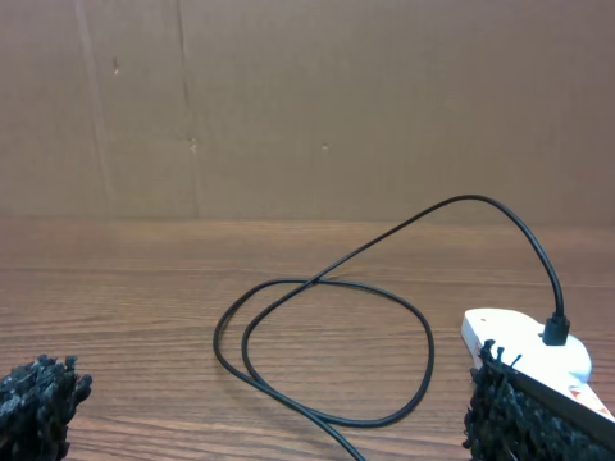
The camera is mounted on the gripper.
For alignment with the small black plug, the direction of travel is right.
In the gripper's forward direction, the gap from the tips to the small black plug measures 160 millimeters.
